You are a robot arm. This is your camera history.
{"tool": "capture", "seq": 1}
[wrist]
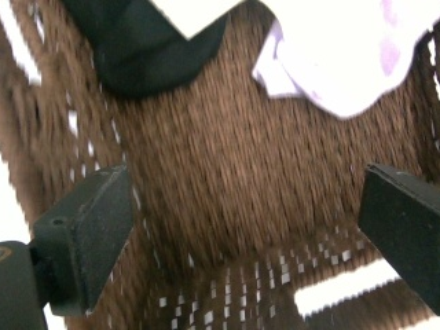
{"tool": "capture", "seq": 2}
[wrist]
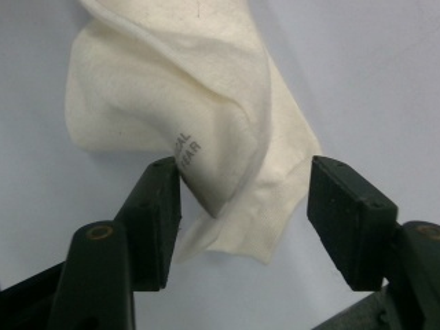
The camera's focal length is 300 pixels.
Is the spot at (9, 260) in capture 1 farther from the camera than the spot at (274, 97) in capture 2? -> No
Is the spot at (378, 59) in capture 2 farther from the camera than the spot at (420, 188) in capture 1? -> Yes
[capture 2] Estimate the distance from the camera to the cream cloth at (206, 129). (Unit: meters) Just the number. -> 0.089
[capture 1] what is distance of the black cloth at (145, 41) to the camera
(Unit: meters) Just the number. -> 0.186
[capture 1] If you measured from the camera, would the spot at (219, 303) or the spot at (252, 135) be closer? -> spot at (219, 303)
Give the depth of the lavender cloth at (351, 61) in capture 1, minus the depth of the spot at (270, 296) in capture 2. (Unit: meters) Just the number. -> 0.029
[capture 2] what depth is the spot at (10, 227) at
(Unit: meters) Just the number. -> 0.151
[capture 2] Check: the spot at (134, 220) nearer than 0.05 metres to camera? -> No
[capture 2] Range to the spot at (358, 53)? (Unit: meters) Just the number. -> 0.150
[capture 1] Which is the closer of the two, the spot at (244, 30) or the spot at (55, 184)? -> spot at (55, 184)
